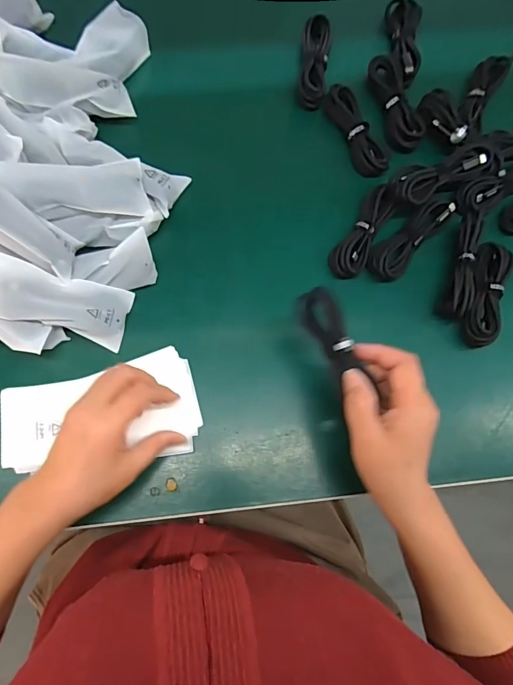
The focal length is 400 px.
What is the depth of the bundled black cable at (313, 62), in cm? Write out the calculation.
Opposite edges: (319, 14), (307, 110)
Physical size ≈ 11.1 cm
Apparent size = √((319 − 307)² + (110 − 14)²) = 97 px
Distance = focal length × physical size / apparent size = 400 × 11.1 / 97 = 45.8 cm
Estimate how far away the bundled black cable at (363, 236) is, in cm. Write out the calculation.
Opposite edges: (391, 188), (334, 276)
Physical size ≈ 10.9 cm
Apparent size = √((391 − 334)² + (276 − 188)²) = 105 px
Distance = focal length × physical size / apparent size = 400 × 10.9 / 105 = 41.5 cm
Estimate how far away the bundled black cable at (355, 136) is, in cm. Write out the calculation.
Opposite edges: (330, 85), (379, 176)
Physical size ≈ 11.3 cm
Apparent size = √((379 − 330)² + (176 − 85)²) = 103 px
Distance = focal length × physical size / apparent size = 400 × 11.3 / 103 = 43.9 cm
